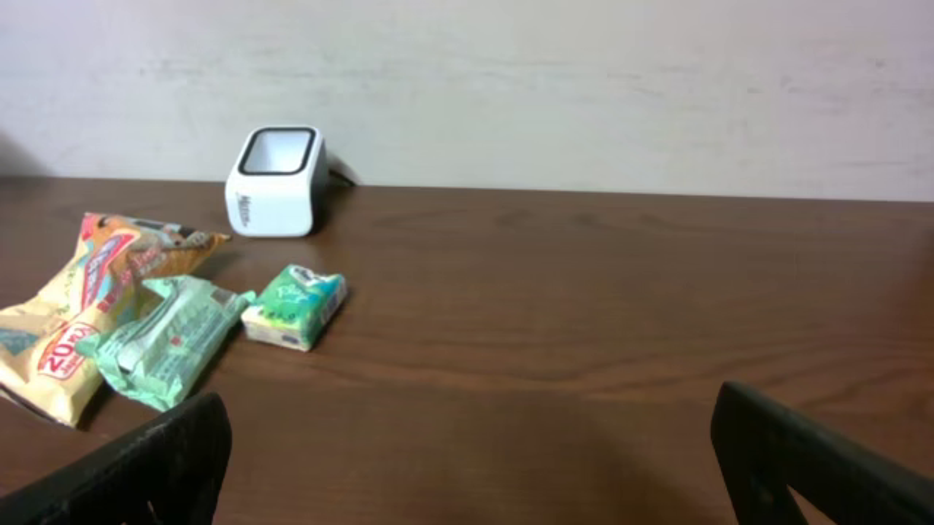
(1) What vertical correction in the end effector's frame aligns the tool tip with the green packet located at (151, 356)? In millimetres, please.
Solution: Move the gripper 109 mm down.
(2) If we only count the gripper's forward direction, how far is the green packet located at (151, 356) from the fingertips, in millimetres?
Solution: Close to 174 mm.
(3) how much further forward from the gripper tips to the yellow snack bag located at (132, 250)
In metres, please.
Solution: It's 0.260 m.
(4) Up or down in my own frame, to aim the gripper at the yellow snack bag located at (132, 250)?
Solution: Shift down.
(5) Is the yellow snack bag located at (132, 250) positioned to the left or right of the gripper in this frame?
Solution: The answer is left.
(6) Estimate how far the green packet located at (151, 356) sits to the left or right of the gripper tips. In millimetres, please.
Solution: Should be 200 mm to the left.
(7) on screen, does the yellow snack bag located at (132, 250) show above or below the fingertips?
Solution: In the photo, the yellow snack bag located at (132, 250) is above the fingertips.
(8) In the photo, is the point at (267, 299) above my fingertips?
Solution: Yes.
